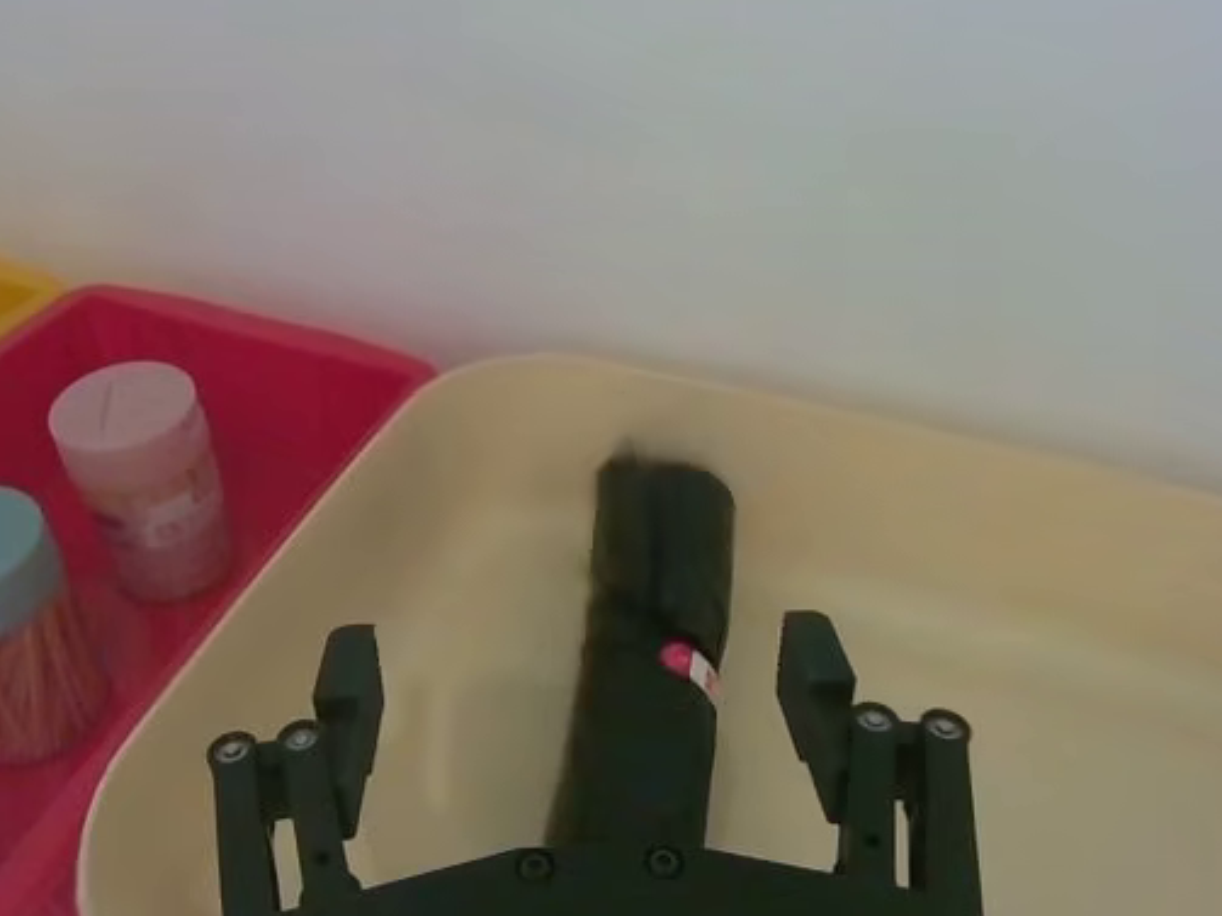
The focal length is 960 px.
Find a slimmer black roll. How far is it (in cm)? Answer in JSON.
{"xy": [635, 786], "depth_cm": 27.8}
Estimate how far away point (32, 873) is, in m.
0.217
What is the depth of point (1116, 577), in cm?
32.7
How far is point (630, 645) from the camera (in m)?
0.313
